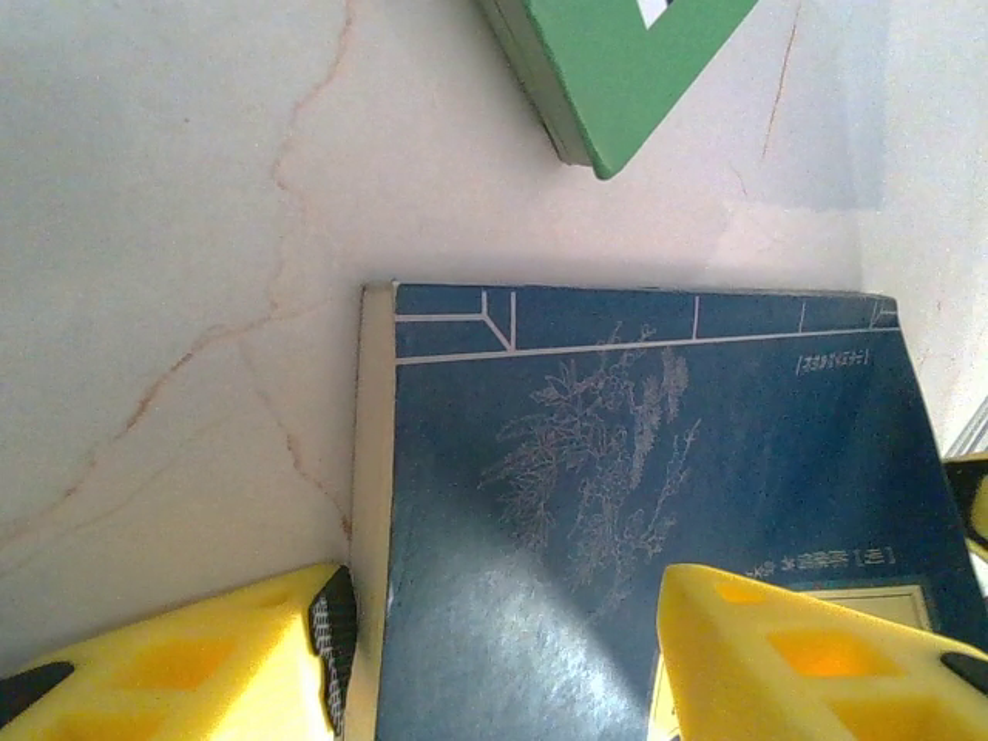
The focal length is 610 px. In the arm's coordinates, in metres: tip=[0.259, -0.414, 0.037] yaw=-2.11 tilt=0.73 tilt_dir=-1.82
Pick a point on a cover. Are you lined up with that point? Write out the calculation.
Cover: at (618, 494)
Spot straight below the gripper: (474, 569)
Gap right in the picture ≈ 0.035 m
Gap up in the picture ≈ 0.001 m
Picture right, in the arm's axes = (cos(yaw), sin(yaw)) = (cos(-2.11), sin(-2.11)) = (-0.513, -0.858)
Picture up, in the arm's axes = (-sin(yaw), cos(yaw)) = (0.858, -0.513)
Move = gap right × picture right + gap up × picture up = 0.035 × (-0.513, -0.858) + 0.001 × (0.858, -0.513) = (-0.017, -0.031) m
Goal = tip + move = (0.259, -0.414) + (-0.017, -0.031) = (0.242, -0.445) m
Length of the move = √((-0.017)² + (-0.031)²) = 0.035 m
Lined up (within 0.02 m)? 0.035 ≥ 0.02, so no
